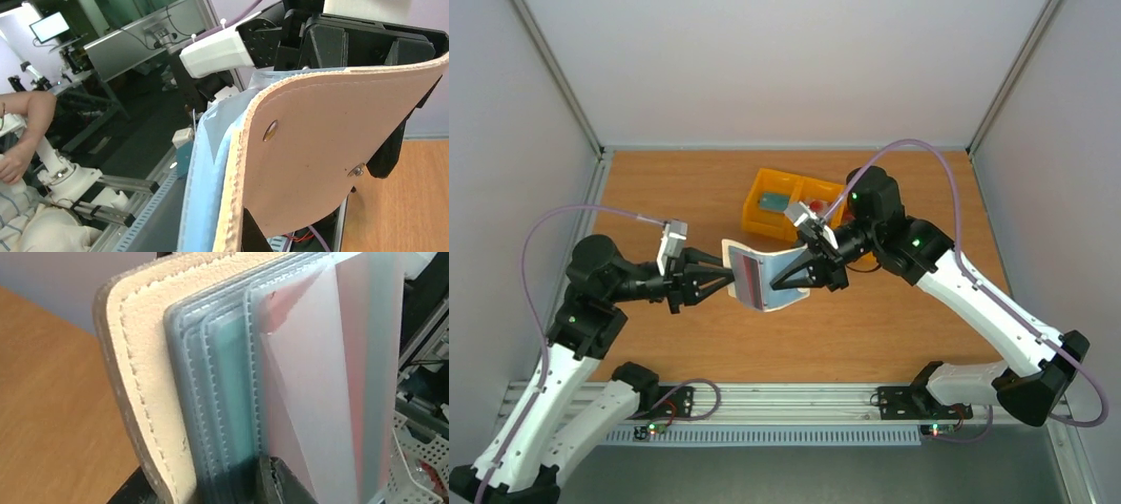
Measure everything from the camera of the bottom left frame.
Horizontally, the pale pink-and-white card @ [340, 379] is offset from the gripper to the right.
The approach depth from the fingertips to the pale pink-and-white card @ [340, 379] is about 3.1 cm.
